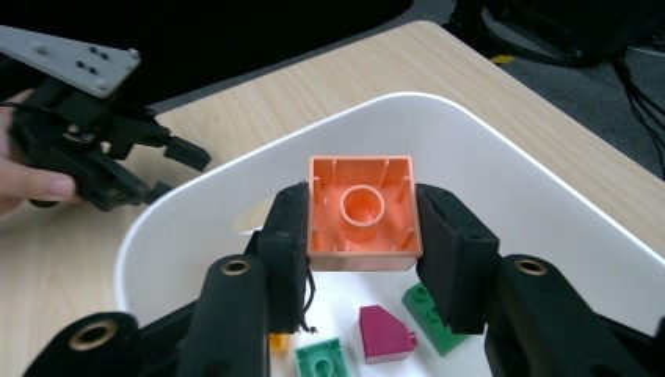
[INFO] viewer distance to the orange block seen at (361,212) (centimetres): 11.1
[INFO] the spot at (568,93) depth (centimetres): 131.3
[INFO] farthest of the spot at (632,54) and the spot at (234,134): spot at (632,54)
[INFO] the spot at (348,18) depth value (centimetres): 89.8
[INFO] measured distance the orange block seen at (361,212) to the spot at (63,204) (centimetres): 35.4
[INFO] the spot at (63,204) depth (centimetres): 33.4
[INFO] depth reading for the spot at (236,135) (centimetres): 38.0
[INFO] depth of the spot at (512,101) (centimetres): 39.7
